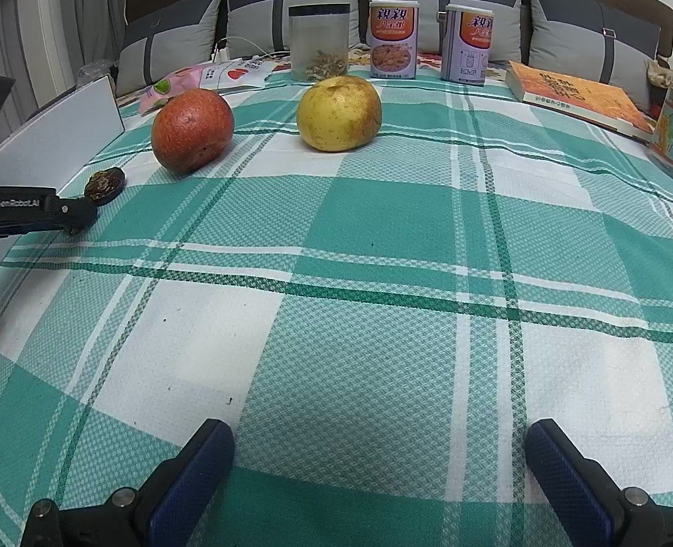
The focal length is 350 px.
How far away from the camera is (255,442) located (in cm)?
10.5

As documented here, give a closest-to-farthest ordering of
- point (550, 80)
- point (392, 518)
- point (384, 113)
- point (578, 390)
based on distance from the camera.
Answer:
point (392, 518) → point (578, 390) → point (384, 113) → point (550, 80)

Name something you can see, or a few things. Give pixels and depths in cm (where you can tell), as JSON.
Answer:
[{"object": "apple", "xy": [192, 130], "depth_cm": 21.7}, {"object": "book", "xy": [574, 98], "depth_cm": 32.9}, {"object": "clear jar", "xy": [318, 42]}]

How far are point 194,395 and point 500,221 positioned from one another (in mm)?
175

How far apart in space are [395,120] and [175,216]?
0.20m

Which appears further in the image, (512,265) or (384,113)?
(384,113)

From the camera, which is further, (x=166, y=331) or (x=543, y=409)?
(x=166, y=331)

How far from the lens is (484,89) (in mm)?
380

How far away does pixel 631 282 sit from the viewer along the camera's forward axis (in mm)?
138

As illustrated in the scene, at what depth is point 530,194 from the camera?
0.20 m

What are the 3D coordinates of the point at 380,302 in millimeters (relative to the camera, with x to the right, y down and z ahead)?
(18, 12, 142)

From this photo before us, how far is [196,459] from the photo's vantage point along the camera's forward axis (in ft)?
0.26

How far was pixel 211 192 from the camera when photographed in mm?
224

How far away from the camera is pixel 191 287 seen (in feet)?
0.53

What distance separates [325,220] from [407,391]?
0.11m

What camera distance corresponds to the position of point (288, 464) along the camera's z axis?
3.87 inches

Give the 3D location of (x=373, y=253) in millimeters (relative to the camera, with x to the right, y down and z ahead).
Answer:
(17, -10, 164)

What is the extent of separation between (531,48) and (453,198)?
4.005 feet
